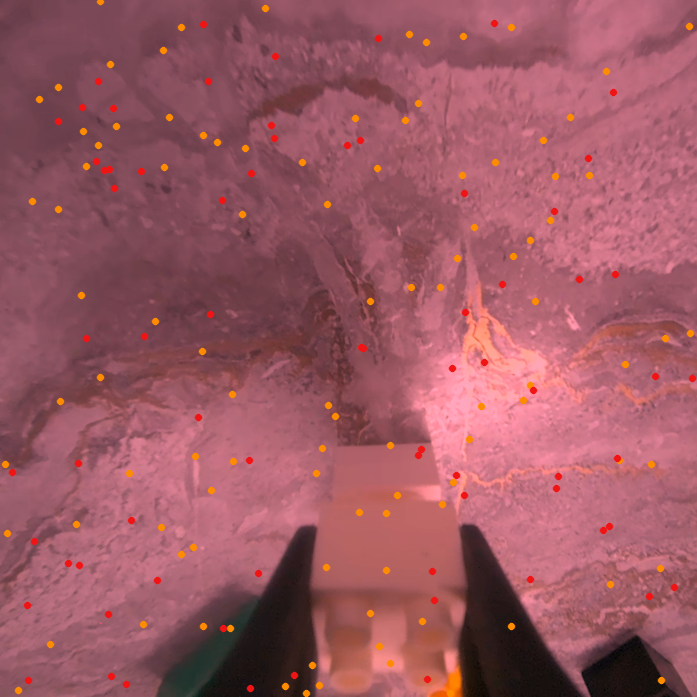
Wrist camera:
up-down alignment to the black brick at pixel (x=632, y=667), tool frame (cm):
10.3 down
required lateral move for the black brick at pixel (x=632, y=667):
right
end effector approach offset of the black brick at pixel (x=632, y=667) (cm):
2.5
